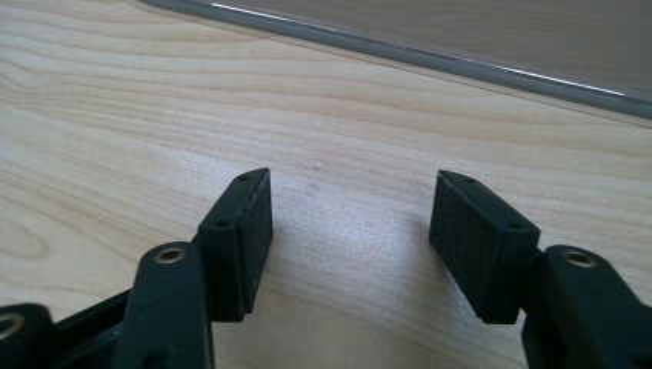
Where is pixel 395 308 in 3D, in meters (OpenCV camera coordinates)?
(0.020, 0.036, 0.096)

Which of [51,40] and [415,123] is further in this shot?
[51,40]

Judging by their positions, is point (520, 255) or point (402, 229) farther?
point (402, 229)

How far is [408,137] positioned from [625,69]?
0.10 m

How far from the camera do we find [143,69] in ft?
0.47

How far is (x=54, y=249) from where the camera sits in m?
0.10

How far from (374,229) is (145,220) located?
0.247ft

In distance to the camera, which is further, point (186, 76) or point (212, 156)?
point (186, 76)

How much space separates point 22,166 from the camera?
0.12m

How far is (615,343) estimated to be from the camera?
0.144ft

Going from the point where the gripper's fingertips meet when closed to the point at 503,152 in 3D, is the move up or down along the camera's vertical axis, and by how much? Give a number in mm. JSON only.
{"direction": "up", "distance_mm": 18}

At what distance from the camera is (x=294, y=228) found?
109 mm

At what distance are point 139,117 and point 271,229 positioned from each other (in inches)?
2.93

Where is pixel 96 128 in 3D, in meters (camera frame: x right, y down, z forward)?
(-0.089, -0.022, 0.129)

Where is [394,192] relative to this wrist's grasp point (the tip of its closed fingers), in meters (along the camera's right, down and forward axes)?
(0.015, -0.004, 0.003)

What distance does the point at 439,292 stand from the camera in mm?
99

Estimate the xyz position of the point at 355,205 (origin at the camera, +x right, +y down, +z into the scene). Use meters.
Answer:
(0.010, 0.007, 0.113)

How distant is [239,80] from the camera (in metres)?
0.14

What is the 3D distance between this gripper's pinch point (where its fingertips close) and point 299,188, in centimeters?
1.9

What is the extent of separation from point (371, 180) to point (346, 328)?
1.93 inches

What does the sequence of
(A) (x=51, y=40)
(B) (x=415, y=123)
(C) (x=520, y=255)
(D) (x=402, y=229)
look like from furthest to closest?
1. (A) (x=51, y=40)
2. (B) (x=415, y=123)
3. (D) (x=402, y=229)
4. (C) (x=520, y=255)

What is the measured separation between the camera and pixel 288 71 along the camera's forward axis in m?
0.14

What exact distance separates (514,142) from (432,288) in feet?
0.22

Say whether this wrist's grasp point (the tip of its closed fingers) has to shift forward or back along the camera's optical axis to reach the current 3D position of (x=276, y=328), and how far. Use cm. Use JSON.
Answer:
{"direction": "back", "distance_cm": 1.9}

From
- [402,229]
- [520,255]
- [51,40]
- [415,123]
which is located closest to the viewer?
[520,255]

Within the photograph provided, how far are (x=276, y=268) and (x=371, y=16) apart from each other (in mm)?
127

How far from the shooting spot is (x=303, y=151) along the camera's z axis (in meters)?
0.12
